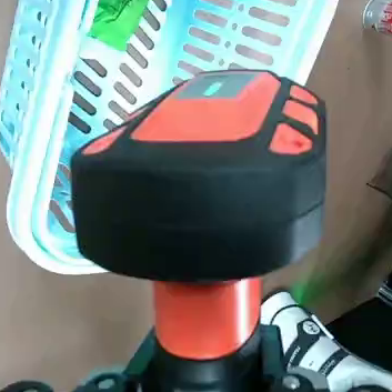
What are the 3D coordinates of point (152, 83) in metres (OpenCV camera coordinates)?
(-0.049, -0.131, 0.513)

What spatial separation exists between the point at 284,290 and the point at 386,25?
1.952 ft

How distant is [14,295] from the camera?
21.14 inches

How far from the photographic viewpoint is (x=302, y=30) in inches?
15.27

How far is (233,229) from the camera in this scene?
3.30 inches

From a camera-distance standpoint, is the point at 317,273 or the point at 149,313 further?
the point at 317,273

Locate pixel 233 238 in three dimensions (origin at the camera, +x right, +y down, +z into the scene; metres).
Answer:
(0.008, 0.008, 0.084)

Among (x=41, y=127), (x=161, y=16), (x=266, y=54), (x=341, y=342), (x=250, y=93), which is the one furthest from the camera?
(x=341, y=342)

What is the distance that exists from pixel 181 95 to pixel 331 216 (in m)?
0.886

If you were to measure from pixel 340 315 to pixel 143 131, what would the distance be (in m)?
1.345

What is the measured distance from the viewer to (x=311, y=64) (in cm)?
40.1

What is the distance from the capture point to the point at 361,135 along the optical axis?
865 millimetres

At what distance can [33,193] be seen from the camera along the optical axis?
0.973 ft

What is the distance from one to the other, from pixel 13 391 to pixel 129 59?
42.5 centimetres

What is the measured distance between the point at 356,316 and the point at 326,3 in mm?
1202

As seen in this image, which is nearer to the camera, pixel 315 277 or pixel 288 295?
pixel 288 295

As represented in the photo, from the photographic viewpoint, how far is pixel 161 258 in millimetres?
88

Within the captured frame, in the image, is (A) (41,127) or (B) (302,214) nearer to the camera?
(B) (302,214)

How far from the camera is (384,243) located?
1.243 meters

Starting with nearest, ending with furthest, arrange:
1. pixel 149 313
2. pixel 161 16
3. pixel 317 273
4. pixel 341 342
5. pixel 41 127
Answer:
pixel 41 127
pixel 161 16
pixel 149 313
pixel 317 273
pixel 341 342

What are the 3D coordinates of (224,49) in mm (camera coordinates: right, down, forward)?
(31, -155, 458)

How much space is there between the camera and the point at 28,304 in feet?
1.824
